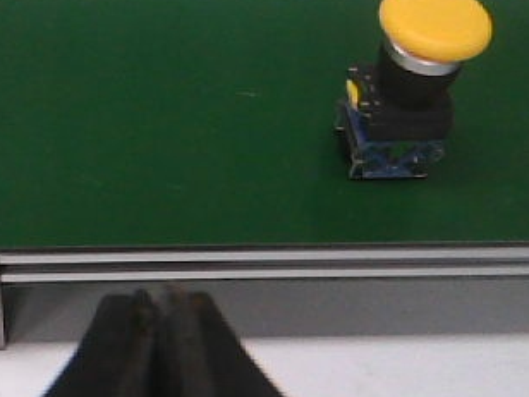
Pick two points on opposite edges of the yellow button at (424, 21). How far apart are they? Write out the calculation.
Real span ≈ 3.7 cm
Edges: (380, 21), (490, 21)
Apparent span = 490 − 380 = 110 px
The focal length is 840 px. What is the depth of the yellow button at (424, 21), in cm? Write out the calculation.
Depth = focal length × real span / apparent span = 840 × 3.7 / 110 = 28.3 cm
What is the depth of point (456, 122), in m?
0.363
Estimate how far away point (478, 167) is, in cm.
34.8
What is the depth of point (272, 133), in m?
0.351
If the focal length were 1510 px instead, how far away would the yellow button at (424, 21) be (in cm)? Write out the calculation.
Depth = focal length × real span / apparent span = 1510 × 3.7 / 110 = 50.8 cm
